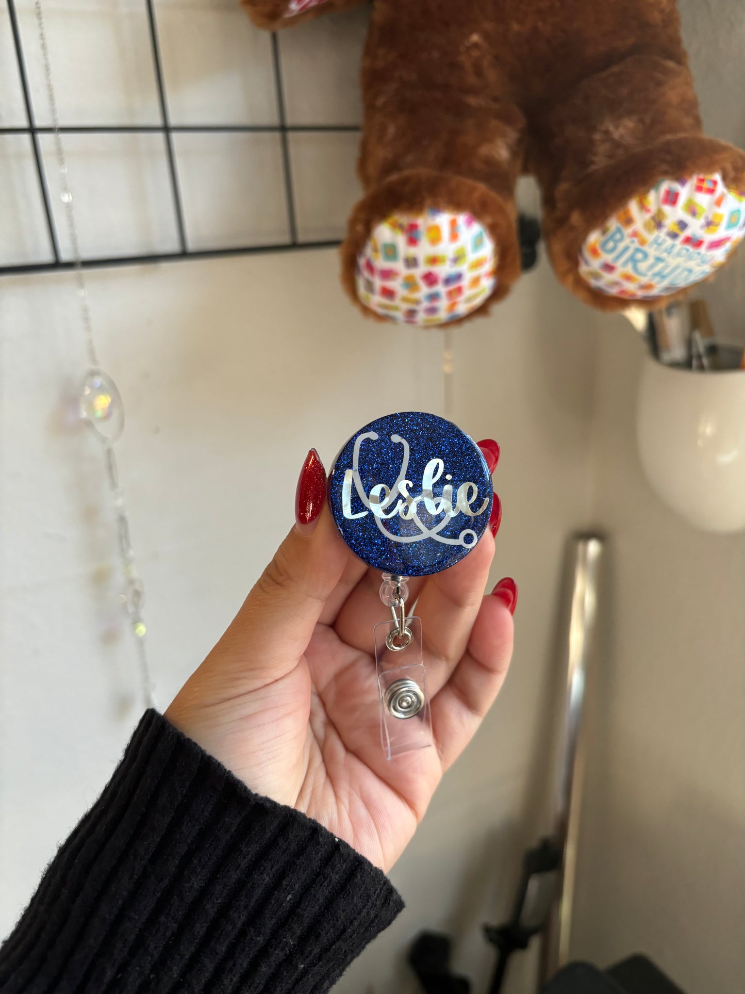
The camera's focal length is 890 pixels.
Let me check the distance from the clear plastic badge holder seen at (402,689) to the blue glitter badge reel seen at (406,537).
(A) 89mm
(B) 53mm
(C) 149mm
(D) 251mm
B

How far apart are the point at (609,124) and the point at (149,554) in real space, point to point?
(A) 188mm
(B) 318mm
A

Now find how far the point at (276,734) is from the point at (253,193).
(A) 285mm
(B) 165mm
B

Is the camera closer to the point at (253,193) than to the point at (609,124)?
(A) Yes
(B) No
B

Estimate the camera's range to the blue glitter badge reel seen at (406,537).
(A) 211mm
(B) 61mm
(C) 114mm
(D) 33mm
A

